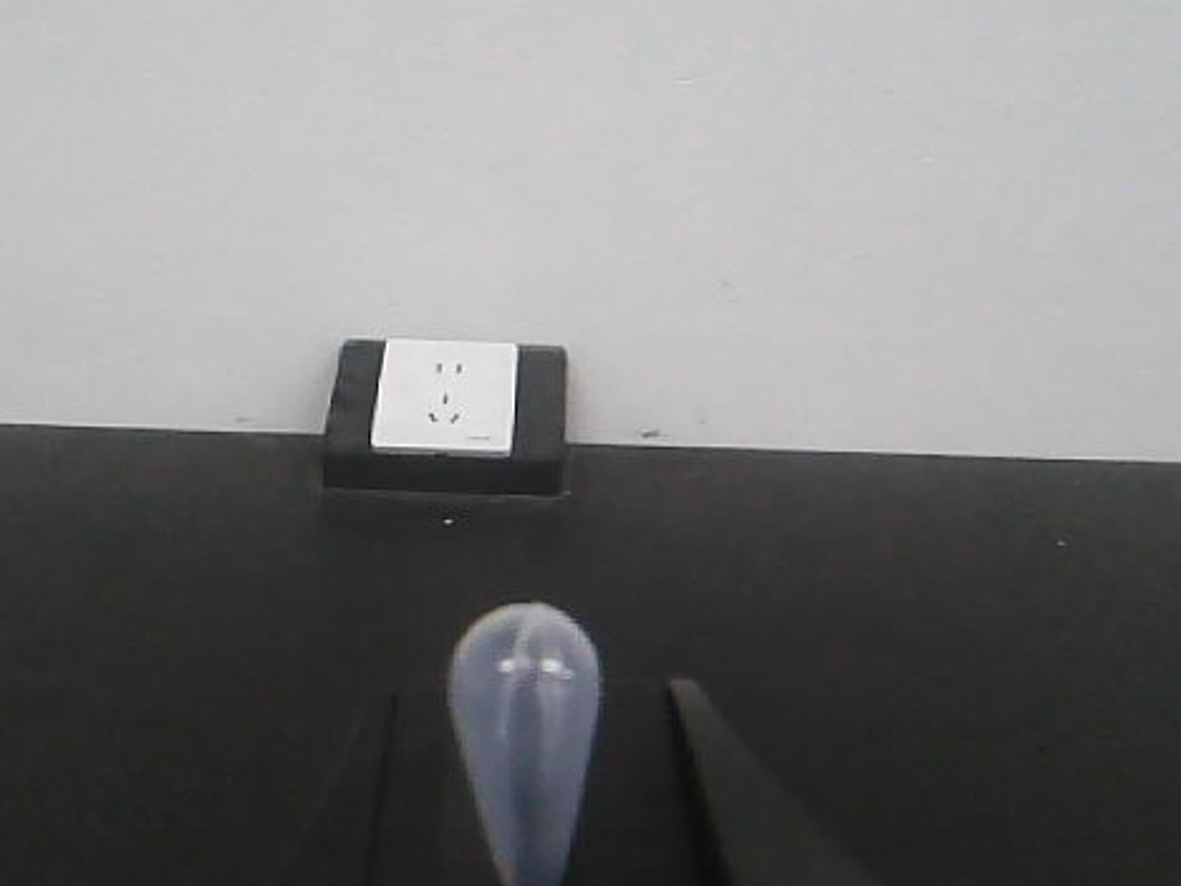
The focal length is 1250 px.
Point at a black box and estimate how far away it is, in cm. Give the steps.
Location: (346, 420)
Edge pixels: (327, 415), (567, 424)
Size in the image = √((567 - 327)² + (424 - 415)²) = 240 px
Physical size ≈ 14.9 cm
Depth = focal length × physical size / size in the image = 1250 × 14.9 / 240 = 77.6 cm
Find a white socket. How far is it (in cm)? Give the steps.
Location: (447, 397)
Edge pixels: (378, 395), (514, 401)
Size in the image = √((514 - 378)² + (401 - 395)²) = 136 px
Physical size ≈ 8.5 cm
Depth = focal length × physical size / size in the image = 1250 × 8.5 / 136 = 78.1 cm
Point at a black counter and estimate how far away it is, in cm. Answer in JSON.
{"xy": [29, 639], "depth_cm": 59.1}
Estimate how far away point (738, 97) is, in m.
0.75
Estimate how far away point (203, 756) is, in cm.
51.1
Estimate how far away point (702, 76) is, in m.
0.75
